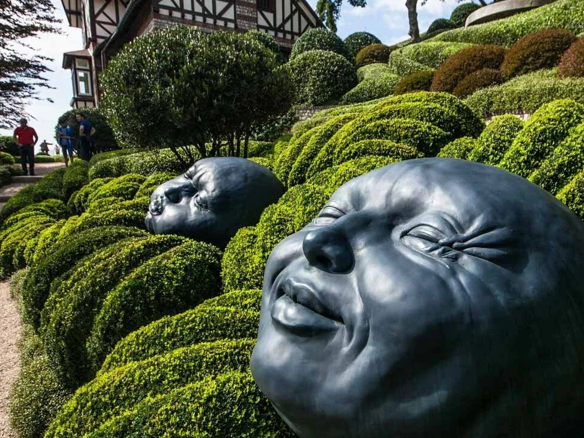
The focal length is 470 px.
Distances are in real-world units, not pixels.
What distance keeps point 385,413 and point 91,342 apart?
3.03 metres

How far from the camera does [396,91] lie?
14.3 meters

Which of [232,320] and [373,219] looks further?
[232,320]

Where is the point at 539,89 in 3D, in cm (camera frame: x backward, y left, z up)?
(-754, -424, 220)

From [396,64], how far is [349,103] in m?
3.42

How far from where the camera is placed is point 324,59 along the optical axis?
59.7 feet

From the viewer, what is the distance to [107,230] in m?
5.53

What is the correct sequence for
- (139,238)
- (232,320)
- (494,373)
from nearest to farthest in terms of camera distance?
(494,373) → (232,320) → (139,238)

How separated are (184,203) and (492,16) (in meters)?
22.4

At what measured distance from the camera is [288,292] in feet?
6.20

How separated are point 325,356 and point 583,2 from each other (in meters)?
16.4

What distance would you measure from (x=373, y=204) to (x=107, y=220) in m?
5.22

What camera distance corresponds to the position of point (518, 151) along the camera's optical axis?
11.2 feet

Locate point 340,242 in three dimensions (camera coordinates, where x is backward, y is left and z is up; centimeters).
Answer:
(-181, -20, -9)

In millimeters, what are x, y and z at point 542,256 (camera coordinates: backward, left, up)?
(-1581, -914, -136)

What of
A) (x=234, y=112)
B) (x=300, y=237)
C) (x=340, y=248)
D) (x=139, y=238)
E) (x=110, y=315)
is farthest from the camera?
(x=234, y=112)

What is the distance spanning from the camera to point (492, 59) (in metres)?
11.8

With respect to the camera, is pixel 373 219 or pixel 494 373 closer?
pixel 494 373

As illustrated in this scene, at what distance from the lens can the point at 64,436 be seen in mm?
2800

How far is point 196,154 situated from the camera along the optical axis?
1204 cm

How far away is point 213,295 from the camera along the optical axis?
4219mm

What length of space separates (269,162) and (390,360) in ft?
22.7
